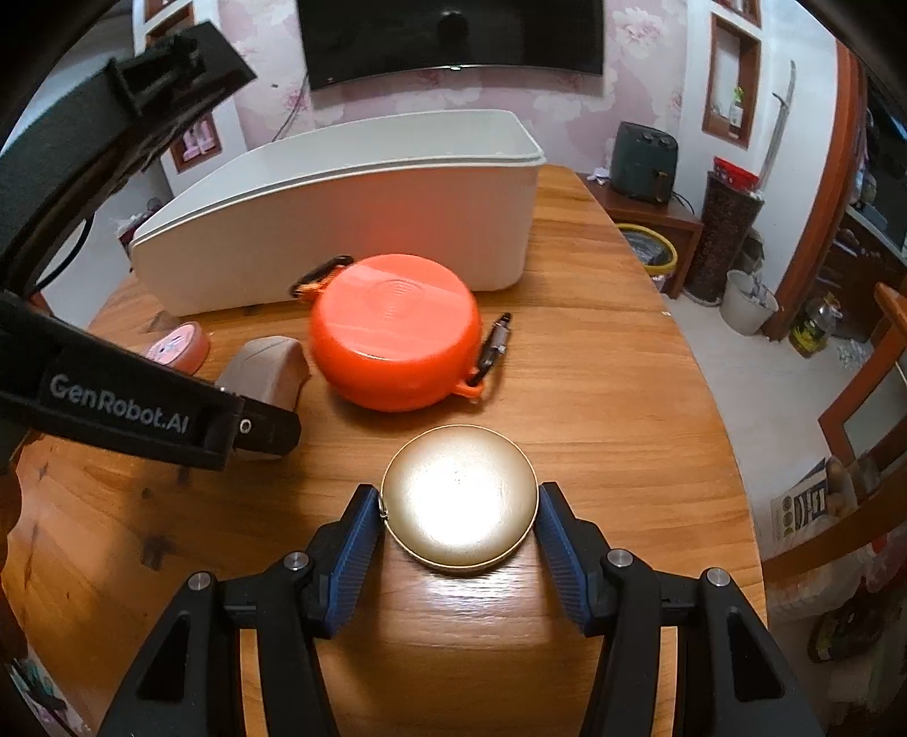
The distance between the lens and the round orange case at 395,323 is 0.130 metres.
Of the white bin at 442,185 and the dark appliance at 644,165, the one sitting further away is the dark appliance.
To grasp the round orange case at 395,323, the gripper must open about 0.068 metres.
